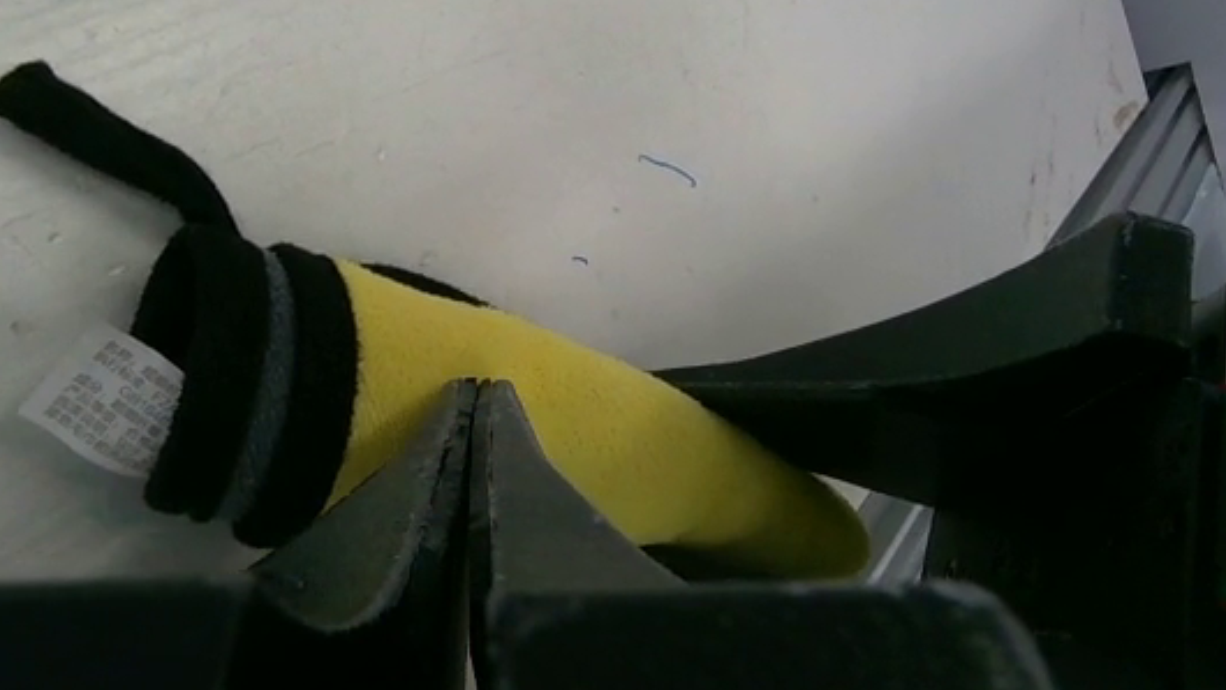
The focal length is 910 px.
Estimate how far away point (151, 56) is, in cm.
16.7
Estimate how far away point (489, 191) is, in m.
0.21
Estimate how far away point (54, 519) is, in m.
0.15
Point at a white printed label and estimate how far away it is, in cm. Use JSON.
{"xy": [107, 399], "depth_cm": 12.6}
